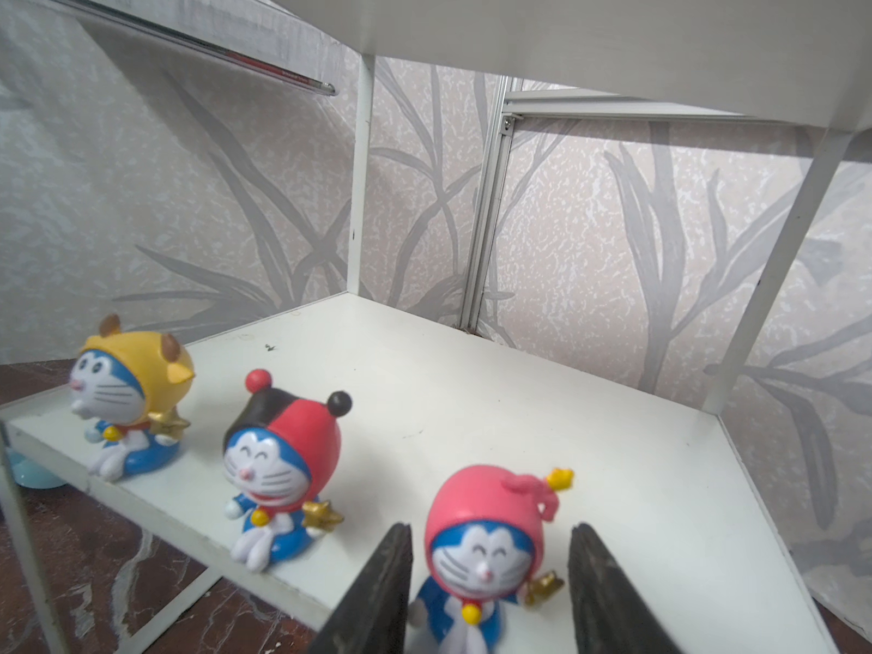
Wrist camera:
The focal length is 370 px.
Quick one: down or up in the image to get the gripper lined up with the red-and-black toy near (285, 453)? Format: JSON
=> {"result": "up"}
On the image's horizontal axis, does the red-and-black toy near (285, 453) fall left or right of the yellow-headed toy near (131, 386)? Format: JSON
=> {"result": "right"}
